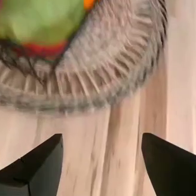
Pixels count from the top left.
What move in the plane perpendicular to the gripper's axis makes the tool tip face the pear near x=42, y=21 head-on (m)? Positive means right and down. [-0.046, -0.066]
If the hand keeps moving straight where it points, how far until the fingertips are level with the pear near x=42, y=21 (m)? 0.072
